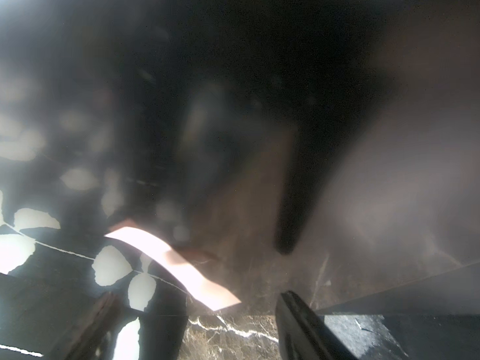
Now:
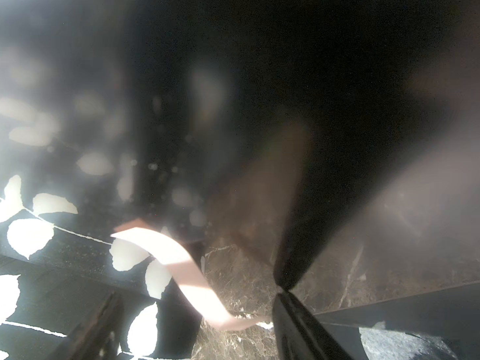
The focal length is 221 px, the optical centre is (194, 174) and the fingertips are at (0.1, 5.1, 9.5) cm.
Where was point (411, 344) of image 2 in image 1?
[365, 338]
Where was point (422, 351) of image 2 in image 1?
[374, 344]
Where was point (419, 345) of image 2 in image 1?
[372, 338]
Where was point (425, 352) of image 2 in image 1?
[377, 344]
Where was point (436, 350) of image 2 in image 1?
[385, 341]
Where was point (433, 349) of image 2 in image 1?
[383, 340]
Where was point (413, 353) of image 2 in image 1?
[367, 346]
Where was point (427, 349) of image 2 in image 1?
[378, 341]
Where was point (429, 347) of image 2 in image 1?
[380, 340]
